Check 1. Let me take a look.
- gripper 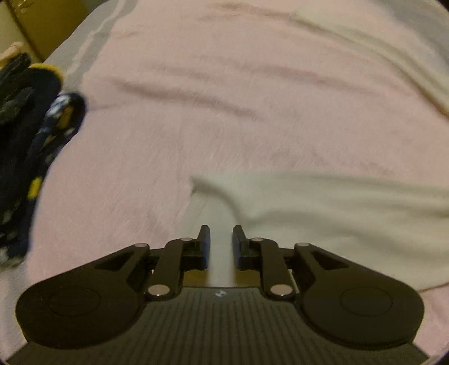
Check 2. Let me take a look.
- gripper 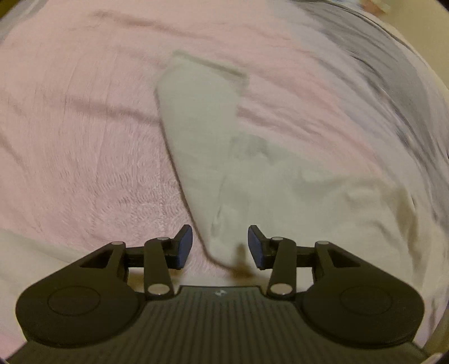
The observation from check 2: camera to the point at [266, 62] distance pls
12.0 inches
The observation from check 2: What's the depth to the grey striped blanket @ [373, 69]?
19.0 inches
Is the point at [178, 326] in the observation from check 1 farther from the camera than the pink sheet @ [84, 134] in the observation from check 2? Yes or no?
No
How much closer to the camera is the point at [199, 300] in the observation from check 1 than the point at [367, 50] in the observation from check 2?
17.4 inches
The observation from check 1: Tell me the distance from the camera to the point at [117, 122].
8.2 inches
